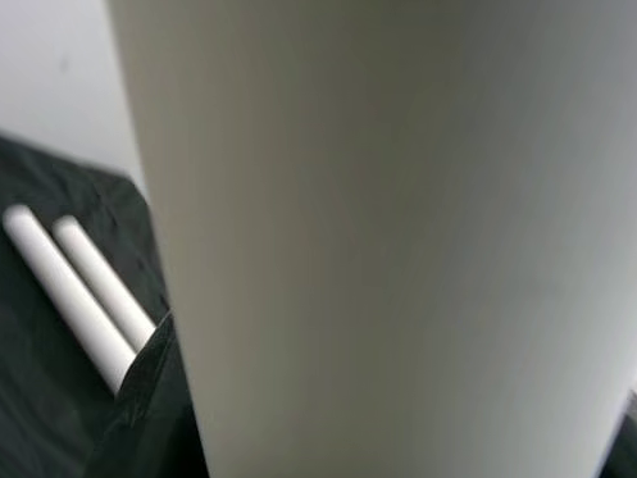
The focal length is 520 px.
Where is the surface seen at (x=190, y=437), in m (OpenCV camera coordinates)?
(-0.017, 0.026, 0.067)

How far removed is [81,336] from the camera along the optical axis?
418mm

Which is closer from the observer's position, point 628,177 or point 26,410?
point 628,177

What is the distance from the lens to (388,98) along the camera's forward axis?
0.04 m

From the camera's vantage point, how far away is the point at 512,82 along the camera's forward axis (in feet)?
0.14

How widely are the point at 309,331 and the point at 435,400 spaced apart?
0.01 meters

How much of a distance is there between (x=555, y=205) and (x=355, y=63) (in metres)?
0.02

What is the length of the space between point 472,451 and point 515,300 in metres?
0.02

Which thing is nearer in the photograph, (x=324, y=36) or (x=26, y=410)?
(x=324, y=36)

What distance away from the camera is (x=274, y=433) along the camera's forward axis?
0.197 ft

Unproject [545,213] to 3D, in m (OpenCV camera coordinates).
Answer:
(0.020, -0.002, 0.046)

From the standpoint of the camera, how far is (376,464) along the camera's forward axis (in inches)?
2.32

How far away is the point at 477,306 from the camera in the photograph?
1.96 inches

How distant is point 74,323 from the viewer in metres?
0.42

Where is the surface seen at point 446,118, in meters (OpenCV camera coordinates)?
(0.011, -0.010, 0.043)

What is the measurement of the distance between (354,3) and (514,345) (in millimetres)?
35

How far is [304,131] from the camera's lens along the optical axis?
0.146 feet

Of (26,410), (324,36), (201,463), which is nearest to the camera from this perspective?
(324,36)

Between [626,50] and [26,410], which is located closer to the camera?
[626,50]

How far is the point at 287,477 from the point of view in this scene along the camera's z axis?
0.206 feet

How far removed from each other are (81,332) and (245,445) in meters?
0.40

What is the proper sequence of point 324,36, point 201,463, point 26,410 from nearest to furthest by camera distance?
1. point 324,36
2. point 201,463
3. point 26,410
